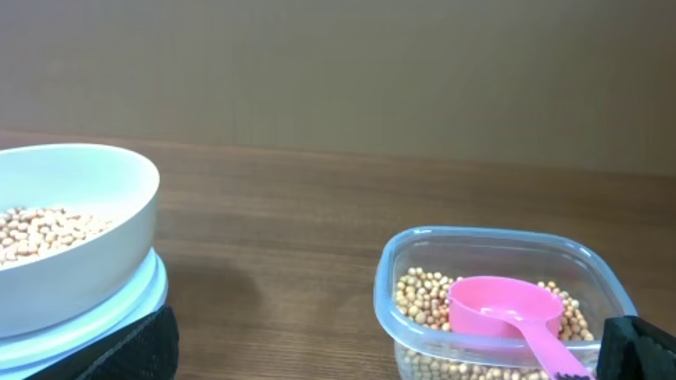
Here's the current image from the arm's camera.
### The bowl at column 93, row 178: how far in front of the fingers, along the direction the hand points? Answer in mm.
That'd be 253 mm.

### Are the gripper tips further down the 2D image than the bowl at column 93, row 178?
Yes.

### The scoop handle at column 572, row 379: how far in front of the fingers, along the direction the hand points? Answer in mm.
That'd be 78 mm.

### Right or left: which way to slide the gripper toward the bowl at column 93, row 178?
My answer: left.

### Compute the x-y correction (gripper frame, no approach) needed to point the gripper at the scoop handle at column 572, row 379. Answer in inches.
Move the gripper 3.2 in right and 4.1 in down.

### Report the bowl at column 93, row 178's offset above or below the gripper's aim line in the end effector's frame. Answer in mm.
The up/down offset of the bowl at column 93, row 178 from the tool axis, in the gripper's frame, is 84 mm down.

